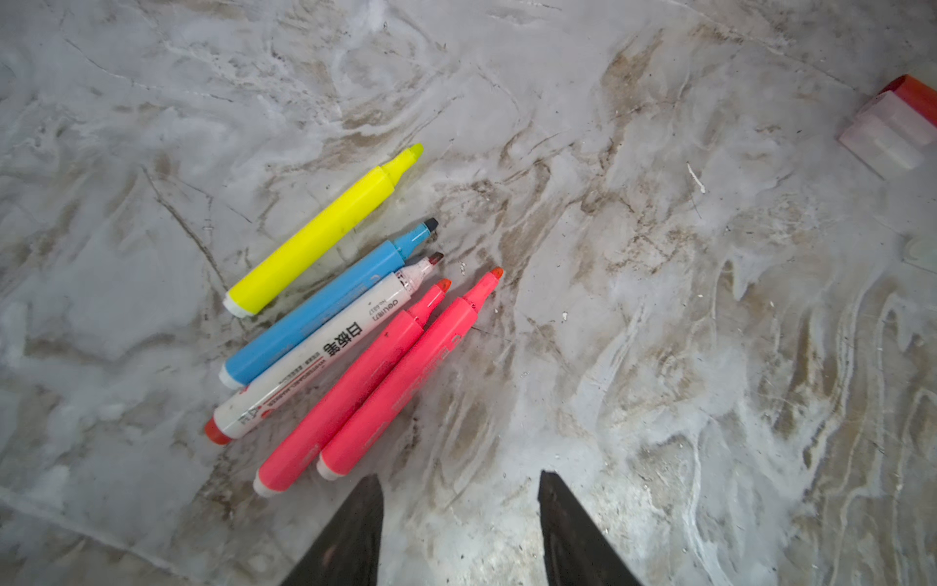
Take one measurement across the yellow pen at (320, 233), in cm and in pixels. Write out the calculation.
Real size ≈ 12.1 cm
Opposite edges: (231, 312), (421, 145)
Size in the image = √((421 − 231)² + (312 − 145)²) = 253 px
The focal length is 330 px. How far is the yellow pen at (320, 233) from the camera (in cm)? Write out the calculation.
Distance = focal length × real size ÷ size in the image = 330 × 12.1 ÷ 253 = 15.8 cm
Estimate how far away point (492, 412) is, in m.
0.165
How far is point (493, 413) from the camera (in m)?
0.164
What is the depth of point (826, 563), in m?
0.160
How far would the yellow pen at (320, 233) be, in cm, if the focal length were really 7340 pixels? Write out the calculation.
Distance = focal length × real size ÷ size in the image = 7340 × 12.1 ÷ 253 = 351.0 cm
